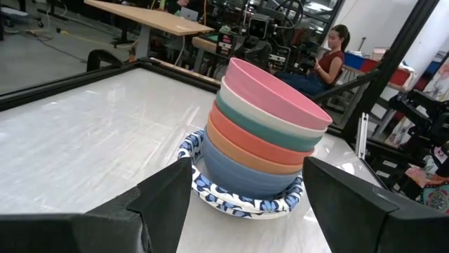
### The pink bowl at pixel (264, 91): how do the jaws need to move on all three axes to get there, in mm? Use a full sentence.
I can touch the pink bowl at pixel (264, 91) with my fingertips by moving 28 millimetres right, 12 millimetres up and 139 millimetres forward.

### my fingertips and the resting patterned bowl at pixel (237, 206): how far apart, in mm? Use a full sentence.
The Euclidean distance from the gripper fingertips to the resting patterned bowl at pixel (237, 206) is 164 millimetres.

### Distance from the end of the fingers to the orange bowl at pixel (233, 151), please. Answer in mm. Use a full sentence.
The gap from the gripper tips to the orange bowl at pixel (233, 151) is around 163 millimetres.

